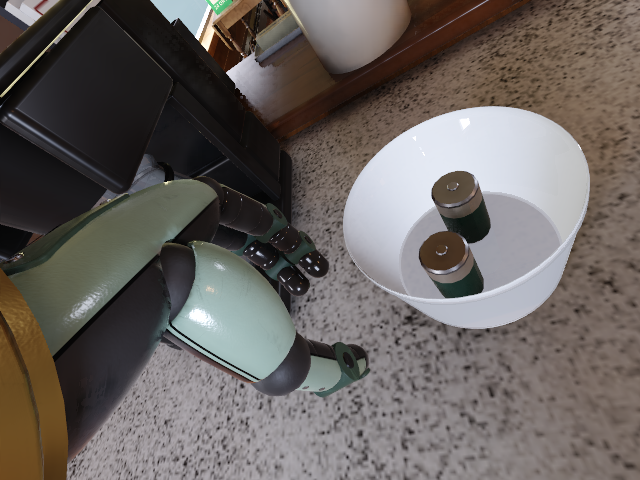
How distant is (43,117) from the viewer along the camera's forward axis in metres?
0.191

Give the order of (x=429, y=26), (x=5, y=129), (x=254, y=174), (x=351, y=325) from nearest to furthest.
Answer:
(x=5, y=129) → (x=351, y=325) → (x=254, y=174) → (x=429, y=26)

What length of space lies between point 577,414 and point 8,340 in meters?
0.261

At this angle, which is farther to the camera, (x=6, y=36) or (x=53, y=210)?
(x=6, y=36)

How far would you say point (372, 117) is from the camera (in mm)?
442

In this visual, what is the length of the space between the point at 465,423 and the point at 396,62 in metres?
0.407

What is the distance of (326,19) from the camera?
0.399m

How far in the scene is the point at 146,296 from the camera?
2.50 inches

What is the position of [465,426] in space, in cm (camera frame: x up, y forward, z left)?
(-12.3, 22.2, -9.6)

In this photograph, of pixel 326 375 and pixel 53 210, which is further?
pixel 53 210

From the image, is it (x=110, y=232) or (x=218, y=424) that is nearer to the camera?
(x=110, y=232)

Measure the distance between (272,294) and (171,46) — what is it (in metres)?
0.338

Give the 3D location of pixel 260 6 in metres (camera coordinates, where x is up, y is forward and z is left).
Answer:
(2.694, 3.881, 0.687)

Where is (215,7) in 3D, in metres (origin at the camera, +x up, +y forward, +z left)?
(1.458, 2.110, 0.655)

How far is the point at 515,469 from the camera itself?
0.653 ft

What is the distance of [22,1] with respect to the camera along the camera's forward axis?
0.430m

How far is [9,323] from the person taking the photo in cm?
4.2

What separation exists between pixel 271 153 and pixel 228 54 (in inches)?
115.05

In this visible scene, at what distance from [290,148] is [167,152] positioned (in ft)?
0.616

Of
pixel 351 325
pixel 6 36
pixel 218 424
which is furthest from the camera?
pixel 6 36

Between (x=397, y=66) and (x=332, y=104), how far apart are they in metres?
0.097

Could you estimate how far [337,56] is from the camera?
1.439ft

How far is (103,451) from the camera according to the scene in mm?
396
